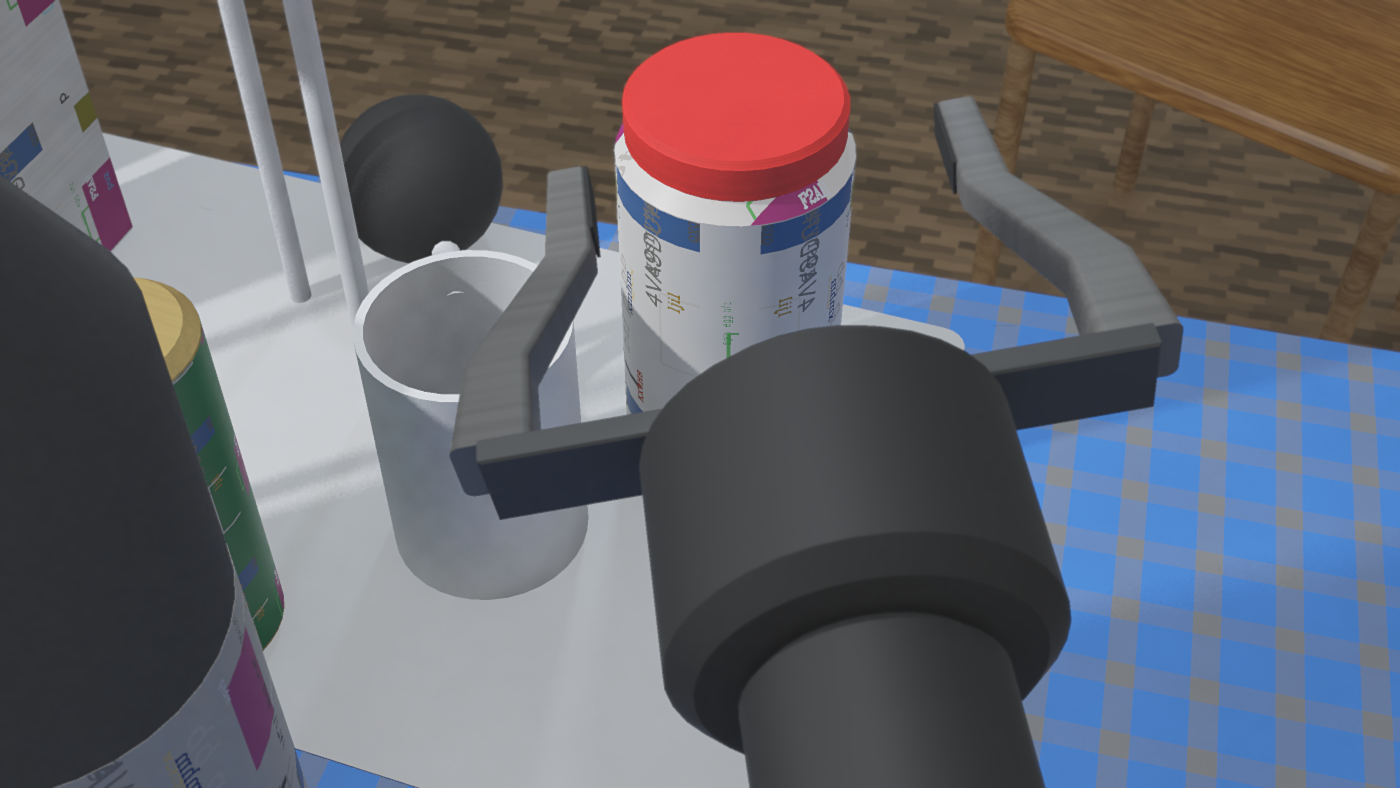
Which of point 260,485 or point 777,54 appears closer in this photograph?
point 777,54

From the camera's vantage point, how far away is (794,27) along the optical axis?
2392 millimetres

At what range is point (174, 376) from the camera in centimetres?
43.6

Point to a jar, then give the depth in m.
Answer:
(728, 204), 0.474 m

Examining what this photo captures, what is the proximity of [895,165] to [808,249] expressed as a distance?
1714 millimetres

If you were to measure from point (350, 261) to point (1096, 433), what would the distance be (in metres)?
0.28

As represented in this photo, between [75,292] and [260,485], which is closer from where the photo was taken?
[75,292]

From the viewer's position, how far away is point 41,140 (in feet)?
1.99

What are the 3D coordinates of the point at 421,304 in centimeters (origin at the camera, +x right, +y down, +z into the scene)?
(-9.0, -2.9, 52.8)

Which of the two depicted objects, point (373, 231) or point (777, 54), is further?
point (373, 231)

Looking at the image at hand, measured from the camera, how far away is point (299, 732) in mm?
511

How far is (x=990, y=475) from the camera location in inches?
10.64

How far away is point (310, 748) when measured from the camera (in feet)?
1.66

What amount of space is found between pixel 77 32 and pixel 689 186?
216.5 centimetres

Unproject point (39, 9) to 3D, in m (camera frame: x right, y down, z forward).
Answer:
(-0.239, -0.139, 0.589)

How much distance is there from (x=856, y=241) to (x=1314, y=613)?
1542 millimetres

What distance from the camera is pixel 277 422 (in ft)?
1.98

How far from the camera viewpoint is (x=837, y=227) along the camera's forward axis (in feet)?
1.63
